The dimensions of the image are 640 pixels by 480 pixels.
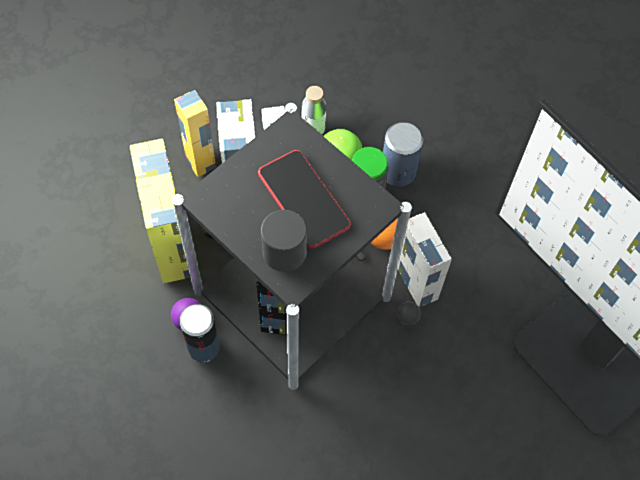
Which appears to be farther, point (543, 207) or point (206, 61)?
point (206, 61)

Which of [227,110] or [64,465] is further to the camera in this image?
[227,110]

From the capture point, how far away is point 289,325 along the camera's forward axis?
133.8cm

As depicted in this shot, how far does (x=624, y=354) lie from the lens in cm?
162.9

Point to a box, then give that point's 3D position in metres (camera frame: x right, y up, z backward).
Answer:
[159,208], at (-0.249, 0.049, -1.503)

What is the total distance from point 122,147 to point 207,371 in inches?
18.46

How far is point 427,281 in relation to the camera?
5.144 feet

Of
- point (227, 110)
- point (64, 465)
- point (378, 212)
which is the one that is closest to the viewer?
point (378, 212)

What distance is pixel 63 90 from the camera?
1850mm

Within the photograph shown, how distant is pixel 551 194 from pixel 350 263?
0.41m

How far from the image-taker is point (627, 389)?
1602 millimetres

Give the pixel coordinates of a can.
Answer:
(402, 153)

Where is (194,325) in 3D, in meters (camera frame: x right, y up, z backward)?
(-0.195, -0.133, -1.503)

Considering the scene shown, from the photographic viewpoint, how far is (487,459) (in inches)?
61.24

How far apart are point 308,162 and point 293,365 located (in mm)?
319

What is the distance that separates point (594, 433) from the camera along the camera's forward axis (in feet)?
5.15

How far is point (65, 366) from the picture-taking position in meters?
1.61

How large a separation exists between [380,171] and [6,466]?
77.2cm

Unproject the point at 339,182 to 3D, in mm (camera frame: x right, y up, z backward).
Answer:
(28, 83, -1391)
